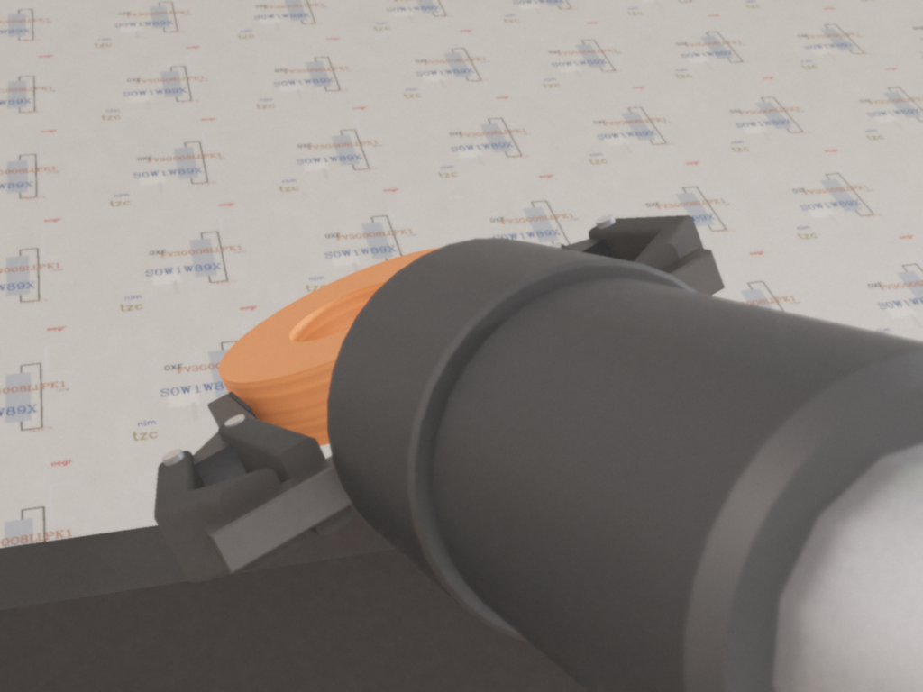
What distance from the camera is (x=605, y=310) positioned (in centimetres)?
18.9

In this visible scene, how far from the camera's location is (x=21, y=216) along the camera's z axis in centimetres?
208.8

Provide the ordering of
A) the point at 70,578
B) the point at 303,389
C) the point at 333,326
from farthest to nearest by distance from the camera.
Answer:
the point at 333,326, the point at 70,578, the point at 303,389

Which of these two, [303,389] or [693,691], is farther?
[303,389]

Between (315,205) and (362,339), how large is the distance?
1.954m

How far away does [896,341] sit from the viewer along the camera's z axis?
5.90 inches

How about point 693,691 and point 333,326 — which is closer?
point 693,691

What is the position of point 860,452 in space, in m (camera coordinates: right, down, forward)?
(0.042, 0.011, 0.139)

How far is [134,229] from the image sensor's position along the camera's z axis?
2082mm

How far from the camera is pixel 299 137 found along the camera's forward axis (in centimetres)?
232.5

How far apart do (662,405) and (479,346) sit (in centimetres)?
5.5

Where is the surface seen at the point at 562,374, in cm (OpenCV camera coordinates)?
(1.4, 0.4, 17.9)

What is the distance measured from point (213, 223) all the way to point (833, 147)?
1.147 metres

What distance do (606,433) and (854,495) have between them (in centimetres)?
3.4

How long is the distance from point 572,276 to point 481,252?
29 millimetres

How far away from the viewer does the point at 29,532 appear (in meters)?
1.589

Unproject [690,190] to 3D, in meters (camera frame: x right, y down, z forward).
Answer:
(0.400, -0.271, 2.273)

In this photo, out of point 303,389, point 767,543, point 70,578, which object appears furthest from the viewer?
point 70,578

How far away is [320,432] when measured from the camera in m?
0.302

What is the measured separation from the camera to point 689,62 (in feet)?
8.655

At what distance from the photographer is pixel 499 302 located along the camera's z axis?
0.207 meters

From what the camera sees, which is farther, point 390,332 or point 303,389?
point 303,389

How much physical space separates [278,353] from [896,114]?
242.4 cm
